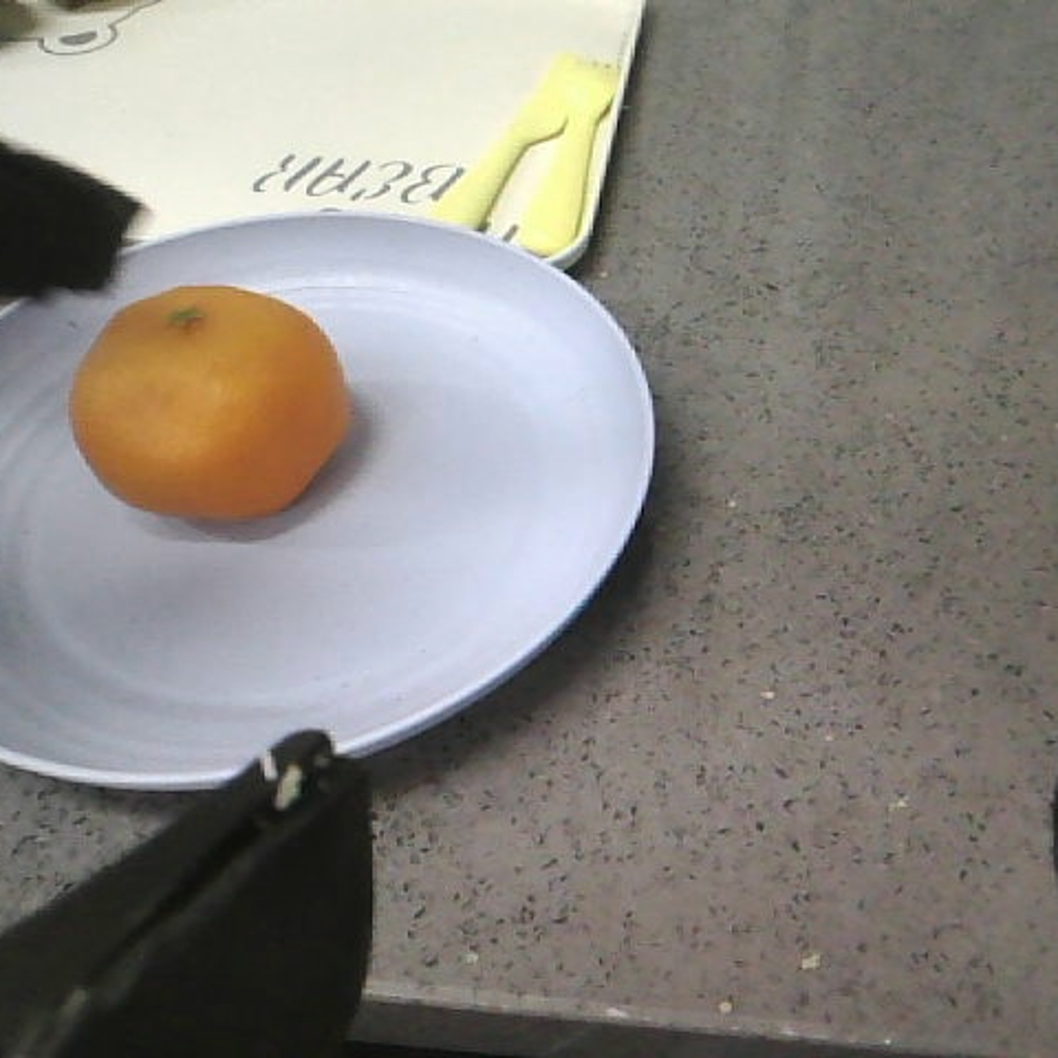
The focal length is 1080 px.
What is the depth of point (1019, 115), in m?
0.518
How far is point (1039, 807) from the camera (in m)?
0.287
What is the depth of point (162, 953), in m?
0.078
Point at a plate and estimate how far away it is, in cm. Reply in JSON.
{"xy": [157, 644], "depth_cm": 31.3}
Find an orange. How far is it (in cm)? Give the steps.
Location: (208, 402)
Opposite edges: (209, 287), (209, 516)
Span in the image = 516 - 287 = 229 px
True span ~ 6.8 cm
Distance from the camera = focal length * true span / span in the image = 1080 * 6.8 / 229 = 32.1 cm
